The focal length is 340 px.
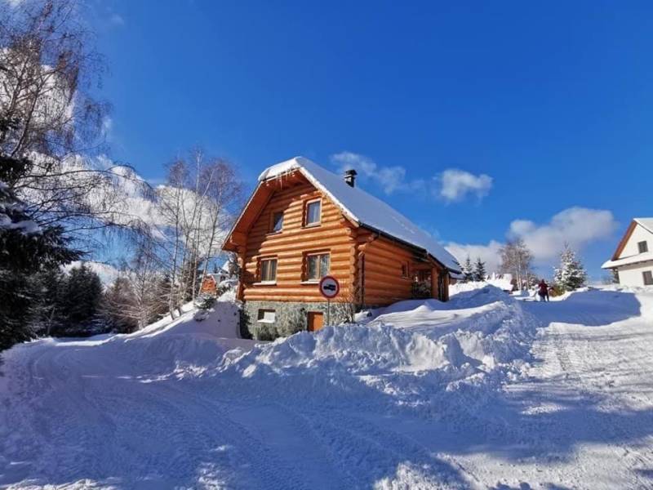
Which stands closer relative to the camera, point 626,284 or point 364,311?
point 364,311

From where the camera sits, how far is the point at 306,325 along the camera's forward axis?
14461 millimetres

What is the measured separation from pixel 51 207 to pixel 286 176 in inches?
401

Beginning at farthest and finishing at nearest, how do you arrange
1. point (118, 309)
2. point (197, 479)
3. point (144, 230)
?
point (118, 309)
point (144, 230)
point (197, 479)

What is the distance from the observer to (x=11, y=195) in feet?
15.1

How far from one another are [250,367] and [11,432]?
4.39 metres

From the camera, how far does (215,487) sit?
138 inches

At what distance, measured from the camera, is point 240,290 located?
1789 cm

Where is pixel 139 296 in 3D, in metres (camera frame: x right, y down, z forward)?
(-13.04, 3.57, 23.64)

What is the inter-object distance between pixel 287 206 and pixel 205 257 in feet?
27.8

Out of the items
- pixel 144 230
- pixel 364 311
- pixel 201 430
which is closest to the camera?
pixel 201 430

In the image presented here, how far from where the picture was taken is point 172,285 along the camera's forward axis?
67.2 ft

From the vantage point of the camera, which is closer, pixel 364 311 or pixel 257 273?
pixel 364 311

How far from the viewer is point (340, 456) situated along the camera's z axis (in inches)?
162

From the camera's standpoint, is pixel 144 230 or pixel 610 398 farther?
pixel 144 230

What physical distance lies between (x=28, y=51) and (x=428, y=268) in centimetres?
1854

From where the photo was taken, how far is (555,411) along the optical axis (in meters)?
5.16

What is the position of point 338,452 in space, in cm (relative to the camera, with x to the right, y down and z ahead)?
(15, 258, 420)

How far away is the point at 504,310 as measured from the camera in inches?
532

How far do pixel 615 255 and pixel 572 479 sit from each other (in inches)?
1702

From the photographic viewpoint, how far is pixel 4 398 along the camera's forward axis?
6840 mm

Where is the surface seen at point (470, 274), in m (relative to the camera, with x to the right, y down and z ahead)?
(23.20, 4.80, 54.47)

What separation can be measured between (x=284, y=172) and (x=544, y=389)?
13070mm
